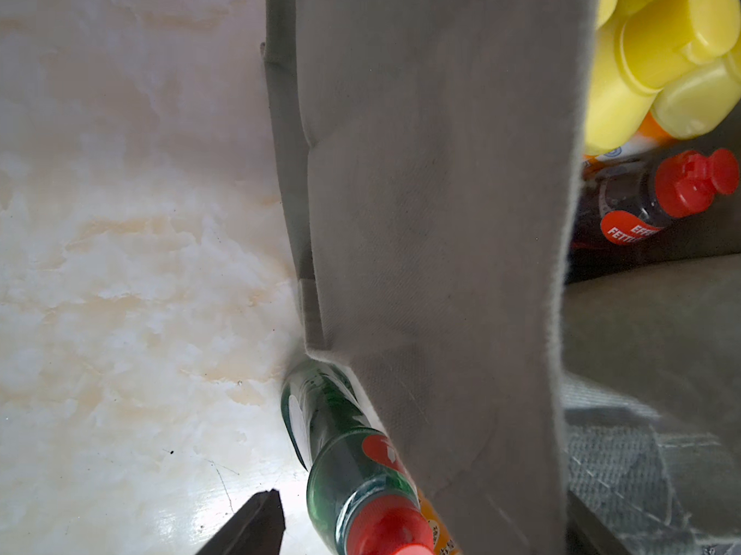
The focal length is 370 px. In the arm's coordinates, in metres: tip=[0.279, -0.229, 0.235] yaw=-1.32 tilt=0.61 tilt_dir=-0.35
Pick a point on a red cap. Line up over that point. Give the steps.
Red cap: pixel (389, 535)
Where the gripper would land: (344, 430)
Gap right in the image ≈ 0.004 m
Gap up in the image ≈ -0.020 m
Image right, in the arm's axes = (cos(yaw), sin(yaw)) = (cos(-1.32), sin(-1.32)) = (0.248, -0.969)
Image up, in the arm's axes = (-sin(yaw), cos(yaw)) = (0.969, 0.248)
Move = gap right × image right + gap up × image up = 0.004 × (0.248, -0.969) + (-0.020) × (0.969, 0.248) = (-0.018, -0.009) m
Goal = tip + move = (0.279, -0.229) + (-0.018, -0.009) = (0.261, -0.238) m
Distance to move = √((-0.018)² + (-0.009)²) = 0.02012 m
Already lined up (within 0.02 m)? 0.02012 ≥ 0.02, so no
